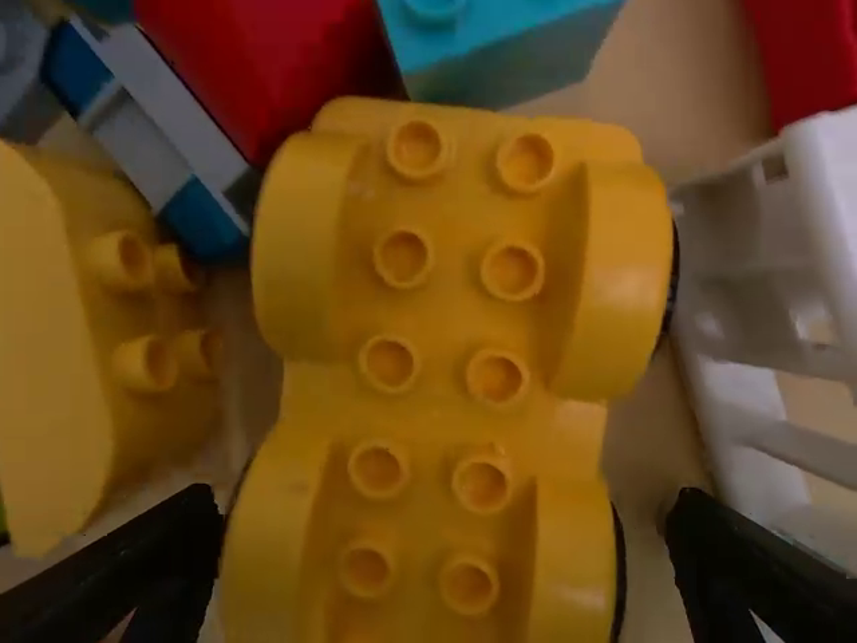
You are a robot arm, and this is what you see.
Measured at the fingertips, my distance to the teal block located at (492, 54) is 76 millimeters.
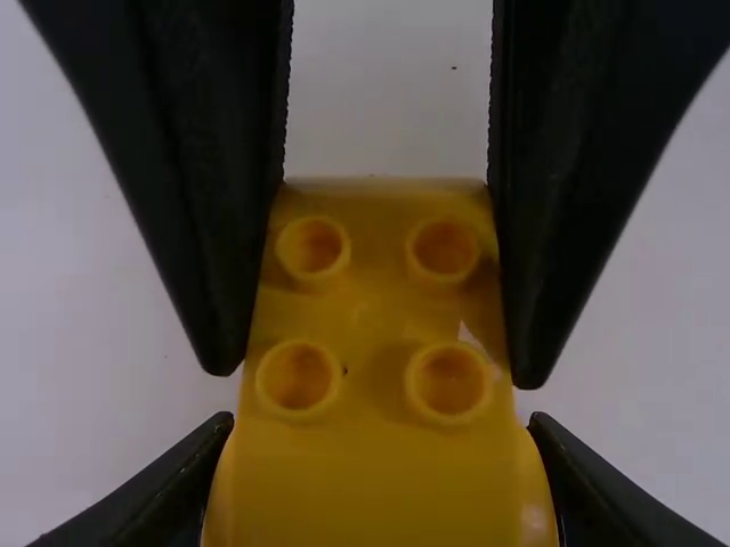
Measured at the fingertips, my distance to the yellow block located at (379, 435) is 42 millimeters.
